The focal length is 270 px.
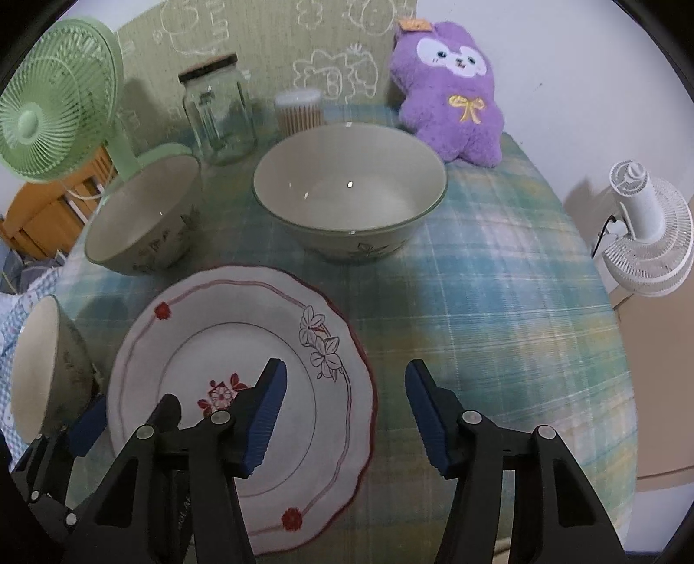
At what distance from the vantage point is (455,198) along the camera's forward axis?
23.5 centimetres

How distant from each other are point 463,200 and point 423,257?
9.2cm

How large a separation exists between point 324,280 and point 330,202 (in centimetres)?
6.1

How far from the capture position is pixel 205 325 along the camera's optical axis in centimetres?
16.3

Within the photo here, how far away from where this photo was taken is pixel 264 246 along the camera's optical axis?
0.694 ft

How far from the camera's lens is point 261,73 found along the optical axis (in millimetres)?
278

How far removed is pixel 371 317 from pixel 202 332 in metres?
0.116

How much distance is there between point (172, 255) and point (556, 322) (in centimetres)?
31.0

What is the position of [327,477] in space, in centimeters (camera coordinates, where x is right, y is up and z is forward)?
(-0.8, -8.5, 10.6)

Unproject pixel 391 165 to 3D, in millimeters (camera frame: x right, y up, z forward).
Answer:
(35, 100, 184)

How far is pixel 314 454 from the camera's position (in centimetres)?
13.4

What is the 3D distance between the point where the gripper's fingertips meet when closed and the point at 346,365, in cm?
0.3

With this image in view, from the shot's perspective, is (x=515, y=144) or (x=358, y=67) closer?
(x=358, y=67)

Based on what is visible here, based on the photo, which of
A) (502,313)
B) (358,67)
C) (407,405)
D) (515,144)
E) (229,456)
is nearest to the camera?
(229,456)

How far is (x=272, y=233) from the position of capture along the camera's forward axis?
0.218m

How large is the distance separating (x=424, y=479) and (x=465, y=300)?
0.407 ft

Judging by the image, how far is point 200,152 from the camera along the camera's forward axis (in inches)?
12.25

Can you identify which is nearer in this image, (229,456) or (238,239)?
(229,456)

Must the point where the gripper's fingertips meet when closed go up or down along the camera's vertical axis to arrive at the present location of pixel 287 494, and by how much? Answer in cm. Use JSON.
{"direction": "down", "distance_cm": 7.9}

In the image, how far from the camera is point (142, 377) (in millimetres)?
138

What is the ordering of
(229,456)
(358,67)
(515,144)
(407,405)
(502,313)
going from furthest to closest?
(515,144)
(358,67)
(502,313)
(407,405)
(229,456)

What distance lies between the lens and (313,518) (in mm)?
91

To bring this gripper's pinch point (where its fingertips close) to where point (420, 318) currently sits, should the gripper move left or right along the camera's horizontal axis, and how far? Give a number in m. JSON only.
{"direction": "right", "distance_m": 0.049}

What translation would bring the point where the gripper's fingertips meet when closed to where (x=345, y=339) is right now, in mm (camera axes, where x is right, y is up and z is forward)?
(-1, 15, 6)

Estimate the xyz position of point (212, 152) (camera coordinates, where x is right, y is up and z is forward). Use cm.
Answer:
(-16.2, 17.7, 26.5)

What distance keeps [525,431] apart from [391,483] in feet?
0.311

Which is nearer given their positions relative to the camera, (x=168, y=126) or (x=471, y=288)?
(x=471, y=288)
